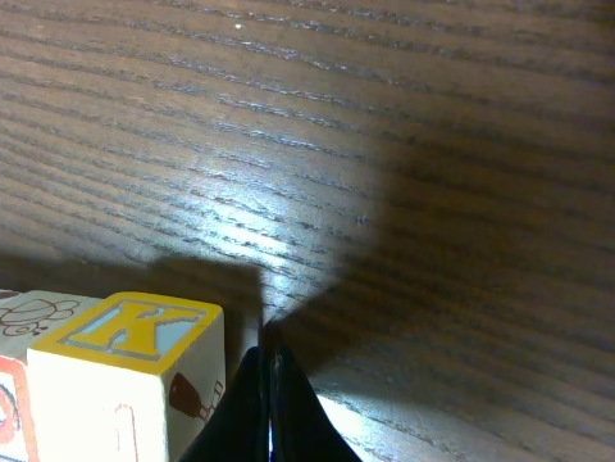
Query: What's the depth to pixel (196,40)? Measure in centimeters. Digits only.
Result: 8.4
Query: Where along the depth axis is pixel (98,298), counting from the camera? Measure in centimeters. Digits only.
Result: 10.6
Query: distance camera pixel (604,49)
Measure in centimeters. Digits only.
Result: 7.2
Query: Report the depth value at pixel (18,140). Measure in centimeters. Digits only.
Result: 10.0
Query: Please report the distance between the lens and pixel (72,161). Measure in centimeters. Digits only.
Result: 9.8
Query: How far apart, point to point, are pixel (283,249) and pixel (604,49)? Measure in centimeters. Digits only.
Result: 6.5
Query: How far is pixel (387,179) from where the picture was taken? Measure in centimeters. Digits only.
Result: 8.3
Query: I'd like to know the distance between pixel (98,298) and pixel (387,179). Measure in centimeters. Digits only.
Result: 8.0
